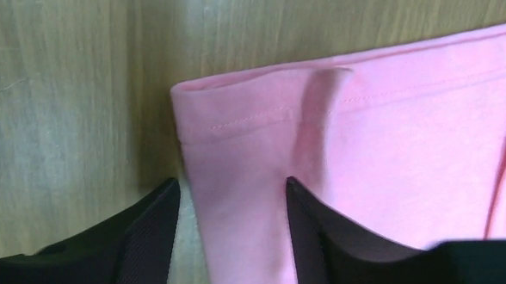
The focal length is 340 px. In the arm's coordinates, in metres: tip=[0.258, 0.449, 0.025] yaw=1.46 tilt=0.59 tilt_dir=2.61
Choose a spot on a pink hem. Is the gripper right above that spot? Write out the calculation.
Pink hem: pixel (242, 215)
Going straight down, the gripper lands at: (226, 175)
Offset right in the picture ≈ 0.008 m
Offset up in the picture ≈ -0.022 m
Picture right, in the arm's axes = (cos(yaw), sin(yaw)) = (cos(1.46), sin(1.46)) = (0.111, 0.994)
Picture up, in the arm's axes = (-sin(yaw), cos(yaw)) = (-0.994, 0.111)
Move = offset right * picture right + offset up * picture up = 0.008 * (0.111, 0.994) + (-0.022) * (-0.994, 0.111) = (0.023, 0.006) m
Goal = tip + move = (0.258, 0.449) + (0.023, 0.006) = (0.281, 0.455) m
Distance to move = sqrt(0.023^2 + 0.006^2) = 0.024 m
Lined up (within 0.02 m)? 0.024 >= 0.02, so no
